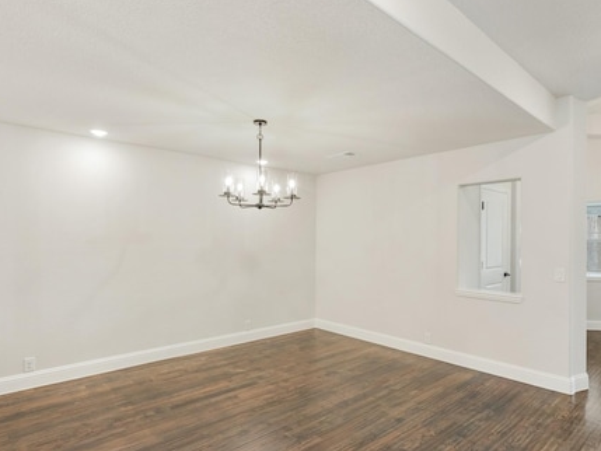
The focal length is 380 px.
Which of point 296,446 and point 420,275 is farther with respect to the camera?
point 420,275

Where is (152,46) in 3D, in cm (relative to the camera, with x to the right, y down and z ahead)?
(-88, -107, 237)

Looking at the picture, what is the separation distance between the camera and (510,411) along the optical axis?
327 centimetres

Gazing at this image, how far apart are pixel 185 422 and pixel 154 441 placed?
33 centimetres

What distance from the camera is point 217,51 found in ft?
7.85

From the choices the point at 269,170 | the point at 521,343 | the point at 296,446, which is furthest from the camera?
the point at 269,170

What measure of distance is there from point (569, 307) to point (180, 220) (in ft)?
15.0

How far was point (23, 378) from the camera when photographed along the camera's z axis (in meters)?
3.94

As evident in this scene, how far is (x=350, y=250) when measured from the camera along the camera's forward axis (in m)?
6.00

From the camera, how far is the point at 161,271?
4.90 metres

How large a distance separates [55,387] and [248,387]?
6.47 ft

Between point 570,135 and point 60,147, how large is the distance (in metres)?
5.28

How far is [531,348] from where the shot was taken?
153 inches

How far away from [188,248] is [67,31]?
3.22 metres

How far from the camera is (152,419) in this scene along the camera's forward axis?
326cm

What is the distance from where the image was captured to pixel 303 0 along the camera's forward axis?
1.84 meters

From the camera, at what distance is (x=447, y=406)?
3.38 m

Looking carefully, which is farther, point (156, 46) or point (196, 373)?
point (196, 373)

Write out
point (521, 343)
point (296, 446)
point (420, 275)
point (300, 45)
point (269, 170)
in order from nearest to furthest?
point (300, 45), point (296, 446), point (521, 343), point (420, 275), point (269, 170)

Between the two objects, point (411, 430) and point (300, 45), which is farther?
point (411, 430)

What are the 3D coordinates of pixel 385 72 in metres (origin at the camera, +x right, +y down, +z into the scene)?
(0.59, -1.04, 2.59)

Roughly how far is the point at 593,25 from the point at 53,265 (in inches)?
202

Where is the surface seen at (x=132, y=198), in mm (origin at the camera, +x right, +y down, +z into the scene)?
(-2003, -321, 4717)
